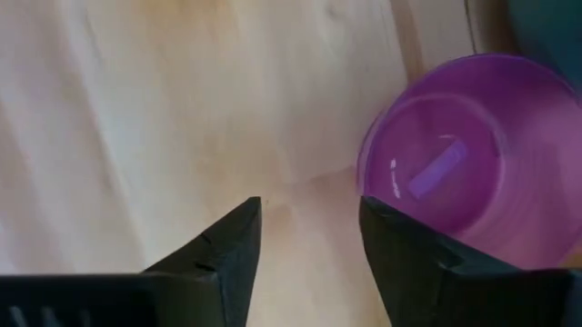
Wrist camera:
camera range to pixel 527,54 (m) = 0.169
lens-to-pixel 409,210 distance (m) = 0.180
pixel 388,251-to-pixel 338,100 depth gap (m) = 0.087
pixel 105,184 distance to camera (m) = 0.165
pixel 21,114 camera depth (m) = 0.157
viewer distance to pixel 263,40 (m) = 0.163
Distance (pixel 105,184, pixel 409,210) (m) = 0.178
